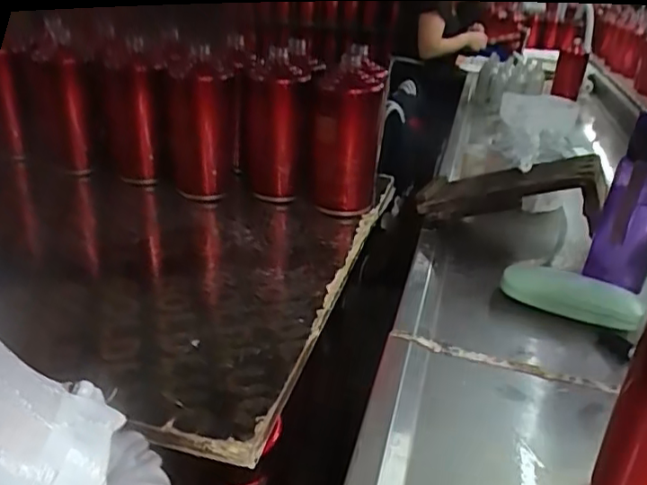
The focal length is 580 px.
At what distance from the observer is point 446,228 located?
0.85 metres

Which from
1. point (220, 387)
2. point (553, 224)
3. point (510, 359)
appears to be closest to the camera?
point (220, 387)

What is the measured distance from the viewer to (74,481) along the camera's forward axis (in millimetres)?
282

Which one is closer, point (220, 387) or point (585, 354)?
point (220, 387)

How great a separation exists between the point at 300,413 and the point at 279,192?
311 millimetres

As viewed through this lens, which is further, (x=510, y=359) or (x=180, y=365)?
(x=510, y=359)

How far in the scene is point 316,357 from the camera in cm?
83.0

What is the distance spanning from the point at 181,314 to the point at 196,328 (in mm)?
26

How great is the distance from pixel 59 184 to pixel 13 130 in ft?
0.38

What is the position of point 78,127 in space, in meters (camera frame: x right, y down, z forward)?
(-0.359, -0.169, 0.857)

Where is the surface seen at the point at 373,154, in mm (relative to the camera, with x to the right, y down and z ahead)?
(69, -123, 810)

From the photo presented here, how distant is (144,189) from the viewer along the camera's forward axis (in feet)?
2.80

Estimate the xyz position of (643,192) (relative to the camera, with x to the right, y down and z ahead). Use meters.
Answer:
(0.381, -0.059, 0.694)

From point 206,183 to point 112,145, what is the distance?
167 millimetres

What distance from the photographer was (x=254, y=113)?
0.79m

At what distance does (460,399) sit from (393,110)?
3.115ft

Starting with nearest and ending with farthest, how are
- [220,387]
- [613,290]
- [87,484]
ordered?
[87,484] → [220,387] → [613,290]

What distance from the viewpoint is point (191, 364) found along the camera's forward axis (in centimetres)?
47.1

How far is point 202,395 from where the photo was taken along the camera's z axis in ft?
1.43

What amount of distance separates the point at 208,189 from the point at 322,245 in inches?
8.20

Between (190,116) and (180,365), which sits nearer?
(180,365)

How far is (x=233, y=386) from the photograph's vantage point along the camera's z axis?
0.45 m

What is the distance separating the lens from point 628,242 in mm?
684
